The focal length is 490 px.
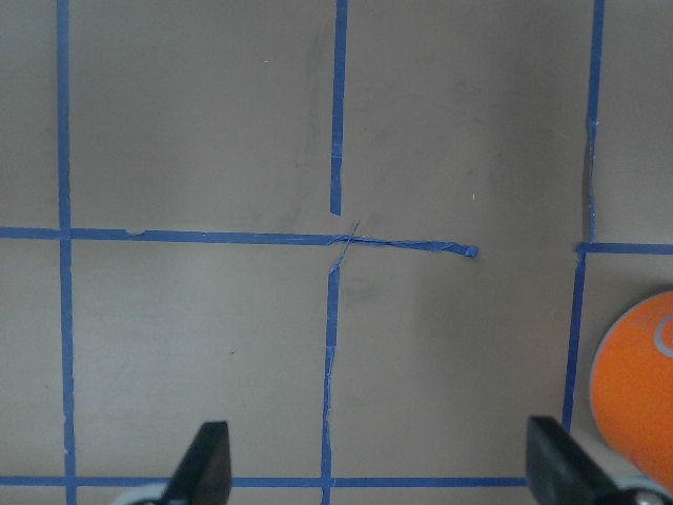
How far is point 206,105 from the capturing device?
436mm

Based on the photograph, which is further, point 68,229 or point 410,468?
point 410,468

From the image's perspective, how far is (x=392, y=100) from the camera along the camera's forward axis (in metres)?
0.44

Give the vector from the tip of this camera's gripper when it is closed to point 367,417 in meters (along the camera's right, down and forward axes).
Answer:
(0.016, 0.099, 0.308)

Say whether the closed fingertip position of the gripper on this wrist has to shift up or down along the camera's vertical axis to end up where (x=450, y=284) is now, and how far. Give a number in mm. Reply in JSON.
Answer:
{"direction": "up", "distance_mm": 29}

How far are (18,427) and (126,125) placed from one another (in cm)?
29.7

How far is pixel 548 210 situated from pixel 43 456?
1.731 feet

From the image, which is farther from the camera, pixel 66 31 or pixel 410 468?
pixel 410 468

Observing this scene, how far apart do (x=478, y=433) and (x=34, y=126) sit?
500 mm

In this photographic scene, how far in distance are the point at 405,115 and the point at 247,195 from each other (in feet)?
0.53

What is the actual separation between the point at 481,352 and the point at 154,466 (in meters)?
0.33

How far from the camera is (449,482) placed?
47.8cm

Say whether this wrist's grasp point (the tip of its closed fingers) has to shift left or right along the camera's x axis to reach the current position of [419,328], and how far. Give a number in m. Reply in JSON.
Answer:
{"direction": "right", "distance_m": 0.065}

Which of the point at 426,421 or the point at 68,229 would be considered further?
the point at 426,421

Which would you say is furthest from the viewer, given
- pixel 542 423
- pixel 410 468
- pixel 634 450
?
pixel 410 468

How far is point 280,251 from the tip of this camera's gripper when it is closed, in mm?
303

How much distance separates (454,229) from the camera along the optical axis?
18.02 inches

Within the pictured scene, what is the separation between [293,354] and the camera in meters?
0.46

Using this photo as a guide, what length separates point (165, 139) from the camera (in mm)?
436

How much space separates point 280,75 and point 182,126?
0.10 meters

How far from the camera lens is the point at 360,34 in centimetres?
43.7

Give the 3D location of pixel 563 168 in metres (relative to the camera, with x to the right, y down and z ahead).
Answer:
(0.212, -0.080, 0.458)

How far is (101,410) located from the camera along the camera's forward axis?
0.45m

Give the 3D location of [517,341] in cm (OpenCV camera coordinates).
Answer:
(17.3, 8.4, 47.0)

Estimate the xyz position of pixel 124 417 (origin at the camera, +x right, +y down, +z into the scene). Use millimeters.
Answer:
(-200, 152, 456)

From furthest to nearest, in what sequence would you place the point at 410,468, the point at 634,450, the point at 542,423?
1. the point at 410,468
2. the point at 634,450
3. the point at 542,423

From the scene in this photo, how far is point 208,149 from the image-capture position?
439 mm
